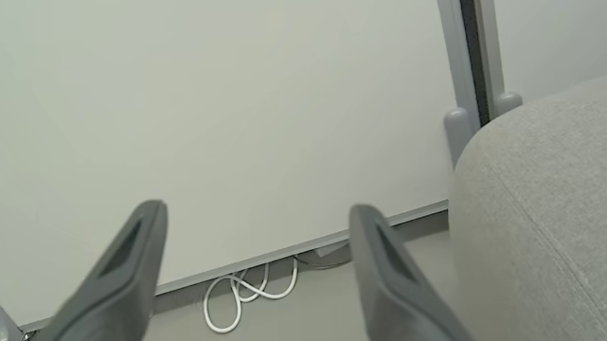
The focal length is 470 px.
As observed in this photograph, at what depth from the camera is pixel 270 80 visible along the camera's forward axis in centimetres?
71.0

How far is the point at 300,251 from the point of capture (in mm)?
855

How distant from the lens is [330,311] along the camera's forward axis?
2.594 ft

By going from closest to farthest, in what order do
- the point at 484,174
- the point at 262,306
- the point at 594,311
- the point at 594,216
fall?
the point at 594,311, the point at 594,216, the point at 484,174, the point at 262,306

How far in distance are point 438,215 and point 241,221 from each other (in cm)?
38.7

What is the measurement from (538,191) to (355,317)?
1.536 ft

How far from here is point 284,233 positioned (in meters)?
0.837

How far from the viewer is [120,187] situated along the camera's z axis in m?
0.773

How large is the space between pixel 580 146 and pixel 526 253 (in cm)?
10.1

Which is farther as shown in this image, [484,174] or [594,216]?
[484,174]

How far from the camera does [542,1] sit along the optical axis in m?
0.686

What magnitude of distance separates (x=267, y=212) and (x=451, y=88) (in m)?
0.360

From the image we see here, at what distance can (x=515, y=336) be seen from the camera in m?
0.346

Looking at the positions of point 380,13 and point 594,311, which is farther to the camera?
point 380,13

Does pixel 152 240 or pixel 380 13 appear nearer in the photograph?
pixel 152 240

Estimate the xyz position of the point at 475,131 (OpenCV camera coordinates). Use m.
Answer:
(0.274, -0.062, 0.772)

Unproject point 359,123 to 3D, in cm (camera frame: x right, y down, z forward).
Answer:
(8.6, -7.4, 75.1)

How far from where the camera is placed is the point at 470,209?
0.442m

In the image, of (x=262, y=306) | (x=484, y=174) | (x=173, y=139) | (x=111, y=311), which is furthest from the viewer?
(x=262, y=306)

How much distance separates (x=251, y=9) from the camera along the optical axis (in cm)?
66.3

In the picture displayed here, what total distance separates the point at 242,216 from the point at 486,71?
0.456 m

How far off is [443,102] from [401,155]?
0.346 feet

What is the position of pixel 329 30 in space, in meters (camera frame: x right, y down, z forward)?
(0.034, -0.201, 0.683)
